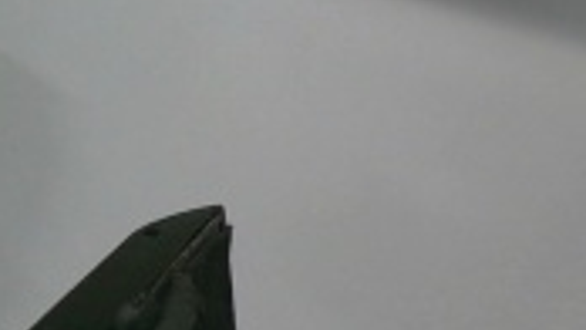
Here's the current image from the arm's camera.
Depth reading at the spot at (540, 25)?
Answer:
~0.233 m.
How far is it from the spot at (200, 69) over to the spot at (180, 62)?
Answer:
~0.009 m.
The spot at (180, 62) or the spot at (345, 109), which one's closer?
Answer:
The spot at (345, 109).
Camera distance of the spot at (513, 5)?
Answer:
~0.241 m.
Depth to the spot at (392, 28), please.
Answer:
~0.253 m.
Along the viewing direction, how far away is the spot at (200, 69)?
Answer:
~0.273 m.
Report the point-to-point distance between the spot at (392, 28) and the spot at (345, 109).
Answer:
~0.035 m.
